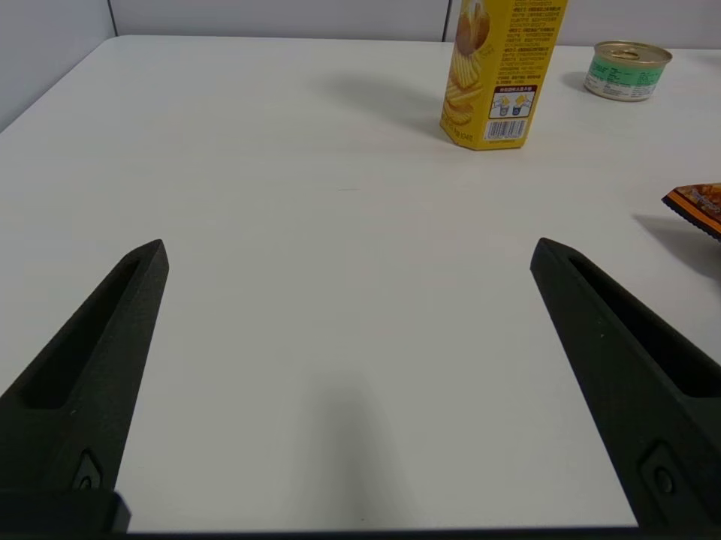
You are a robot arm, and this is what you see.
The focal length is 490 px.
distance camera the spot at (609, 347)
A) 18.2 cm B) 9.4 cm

B) 9.4 cm

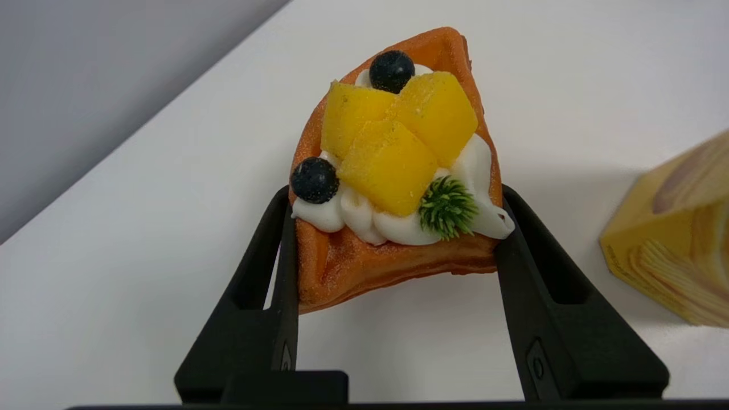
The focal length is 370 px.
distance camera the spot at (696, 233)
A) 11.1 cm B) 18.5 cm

A) 11.1 cm

